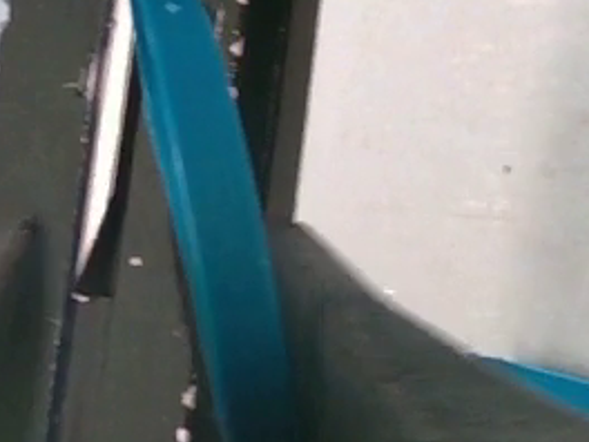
1. At what distance from the camera does the spot at pixel (65, 253) appear?
Roughly 13.8 inches.
2. Report the point-to-point distance between the spot at pixel (65, 253) and the spot at pixel (79, 298).
About 0.7 inches.
3. Work out how far the spot at pixel (433, 213) is from the camera's viewpoint.
Its depth is about 11.2 inches.
4. Distance of the spot at pixel (471, 70) from the lens?
The depth is 11.0 inches.
5. Which of these is closer to the viewer: the spot at pixel (520, 253) or the spot at pixel (79, 298)?
I'd say the spot at pixel (520, 253).
6. Find the distance between the spot at pixel (94, 135) and the camera.
13.8 inches, roughly.
7. I'd like to know the distance between the spot at pixel (520, 253) and the spot at pixel (471, 70).
Straight line: 2.1 inches.
